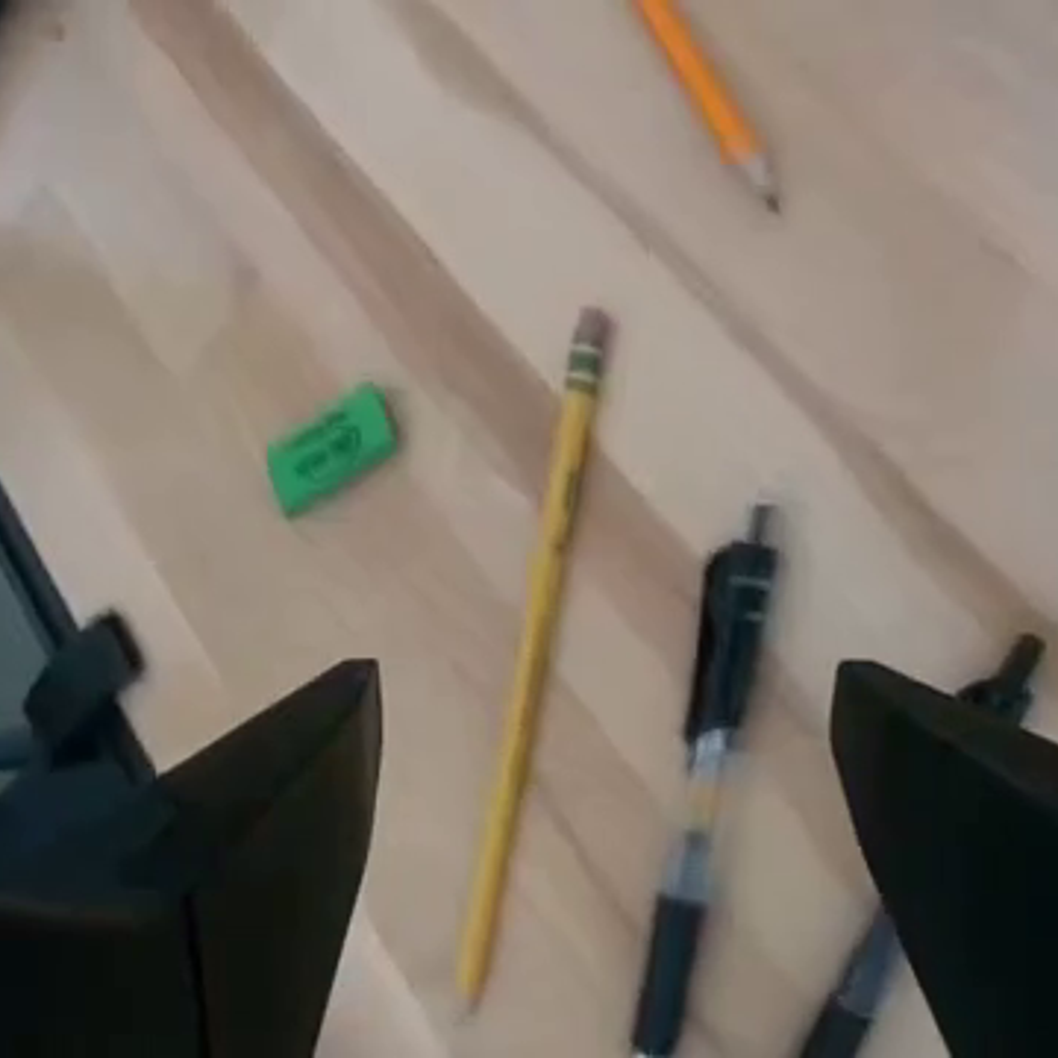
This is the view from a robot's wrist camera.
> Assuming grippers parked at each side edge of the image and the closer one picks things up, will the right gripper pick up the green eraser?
No.
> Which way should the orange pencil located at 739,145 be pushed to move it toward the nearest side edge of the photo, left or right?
Right.
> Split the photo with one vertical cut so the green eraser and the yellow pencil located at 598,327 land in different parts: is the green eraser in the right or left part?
Left.
